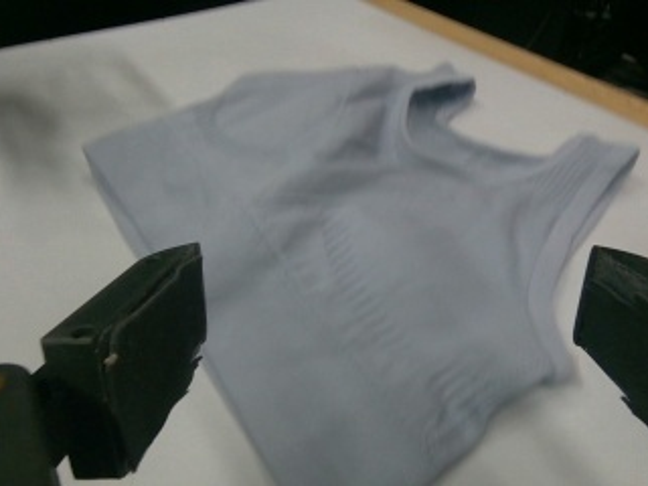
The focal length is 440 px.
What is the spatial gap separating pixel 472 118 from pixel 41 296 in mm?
349

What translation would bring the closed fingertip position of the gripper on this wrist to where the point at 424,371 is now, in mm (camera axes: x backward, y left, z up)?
(-92, -33, -54)

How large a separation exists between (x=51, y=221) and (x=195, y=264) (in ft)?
0.845

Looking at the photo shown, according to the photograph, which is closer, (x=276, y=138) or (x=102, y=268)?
(x=102, y=268)

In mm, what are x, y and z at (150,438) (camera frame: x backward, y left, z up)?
(-72, 28, -31)

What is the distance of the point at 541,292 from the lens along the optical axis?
232 millimetres

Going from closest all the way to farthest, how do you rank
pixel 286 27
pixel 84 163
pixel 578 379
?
pixel 578 379 < pixel 84 163 < pixel 286 27

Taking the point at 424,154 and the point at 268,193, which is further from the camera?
the point at 424,154

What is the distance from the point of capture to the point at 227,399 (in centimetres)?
20.5

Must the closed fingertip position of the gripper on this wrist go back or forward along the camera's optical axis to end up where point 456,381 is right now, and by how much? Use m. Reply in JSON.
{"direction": "forward", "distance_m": 0.086}

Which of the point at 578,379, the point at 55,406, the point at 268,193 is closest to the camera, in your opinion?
the point at 55,406

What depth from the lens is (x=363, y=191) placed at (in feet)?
0.893

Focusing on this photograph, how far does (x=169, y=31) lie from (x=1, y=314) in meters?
0.405

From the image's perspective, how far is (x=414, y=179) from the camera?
0.289 meters

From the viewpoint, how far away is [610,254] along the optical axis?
0.082 meters

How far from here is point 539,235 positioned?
0.869 ft

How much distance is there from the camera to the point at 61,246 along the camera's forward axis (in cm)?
27.9

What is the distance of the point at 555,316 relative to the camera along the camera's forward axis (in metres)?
0.224

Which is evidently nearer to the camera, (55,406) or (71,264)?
(55,406)

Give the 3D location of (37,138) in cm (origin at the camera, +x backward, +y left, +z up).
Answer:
(-36.5, 23.1, 8.4)

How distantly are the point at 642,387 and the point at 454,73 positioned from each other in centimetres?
35.9

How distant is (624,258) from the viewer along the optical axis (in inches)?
3.17

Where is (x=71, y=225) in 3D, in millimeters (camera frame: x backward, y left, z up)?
(-292, 163, 11)

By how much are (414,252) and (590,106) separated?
0.284 meters

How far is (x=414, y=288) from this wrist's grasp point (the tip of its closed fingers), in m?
0.129

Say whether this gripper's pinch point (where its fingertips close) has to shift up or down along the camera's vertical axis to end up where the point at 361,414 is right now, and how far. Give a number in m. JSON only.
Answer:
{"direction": "down", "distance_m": 0.068}

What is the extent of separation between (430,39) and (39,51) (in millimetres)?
433
